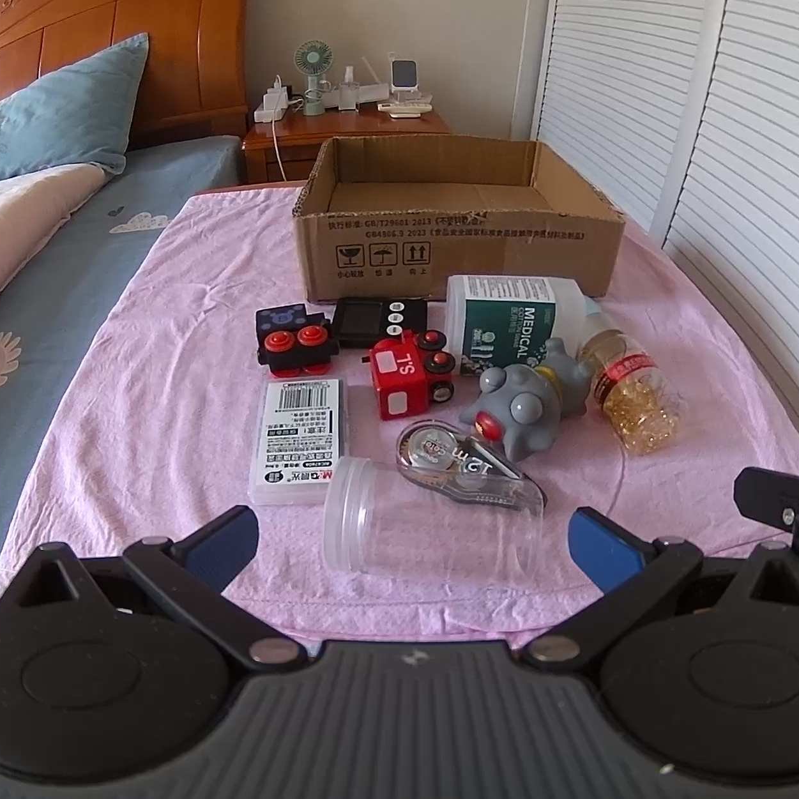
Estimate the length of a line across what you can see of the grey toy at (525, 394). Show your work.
True size ≈ 4.8 cm
Edges: (499, 367), (558, 428)
Size in pixels = √((558 − 499)² + (428 − 367)²) = 85 px
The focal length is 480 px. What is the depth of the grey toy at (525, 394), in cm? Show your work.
Distance from the camera = focal length × true size / size in pixels = 480 × 4.8 / 85 = 27.1 cm
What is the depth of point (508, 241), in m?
0.34
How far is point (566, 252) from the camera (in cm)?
34.3
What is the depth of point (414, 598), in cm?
20.7
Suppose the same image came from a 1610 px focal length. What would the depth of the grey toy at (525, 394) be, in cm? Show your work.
Distance from the camera = focal length × true size / size in pixels = 1610 × 4.8 / 85 = 90.9 cm
